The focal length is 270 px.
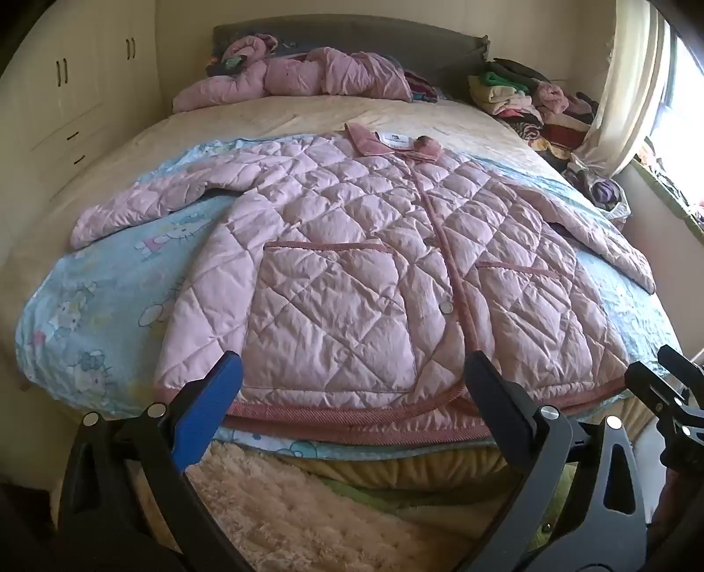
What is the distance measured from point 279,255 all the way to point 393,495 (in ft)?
0.915

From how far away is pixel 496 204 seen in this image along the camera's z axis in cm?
42.5

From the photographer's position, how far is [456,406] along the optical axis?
0.663 ft

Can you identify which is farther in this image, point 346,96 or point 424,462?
point 346,96

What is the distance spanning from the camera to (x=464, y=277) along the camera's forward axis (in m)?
0.293

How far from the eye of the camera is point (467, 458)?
19.7 cm

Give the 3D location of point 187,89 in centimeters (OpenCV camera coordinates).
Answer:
(-93.3, -108.6, 103.9)

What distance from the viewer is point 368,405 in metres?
0.201

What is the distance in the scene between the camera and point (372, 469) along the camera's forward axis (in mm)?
196

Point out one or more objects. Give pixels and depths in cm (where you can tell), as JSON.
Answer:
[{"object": "hem", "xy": [352, 420], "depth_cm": 19.3}, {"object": "collar", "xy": [370, 143], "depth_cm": 53.8}, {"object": "bed", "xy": [132, 145]}, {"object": "blue cartoon blanket", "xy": [110, 282]}, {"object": "pink quilted jacket", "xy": [352, 247], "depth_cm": 29.9}]

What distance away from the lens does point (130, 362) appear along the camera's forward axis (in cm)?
20.8

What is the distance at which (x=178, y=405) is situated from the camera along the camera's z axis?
6.6 cm

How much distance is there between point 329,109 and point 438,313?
1021mm

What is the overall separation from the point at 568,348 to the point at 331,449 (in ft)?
0.865

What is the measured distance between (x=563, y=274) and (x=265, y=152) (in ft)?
1.895

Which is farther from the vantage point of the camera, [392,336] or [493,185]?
[493,185]

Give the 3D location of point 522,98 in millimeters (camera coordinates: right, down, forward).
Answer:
(1112, -1183, 1196)

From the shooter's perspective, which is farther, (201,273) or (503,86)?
(503,86)
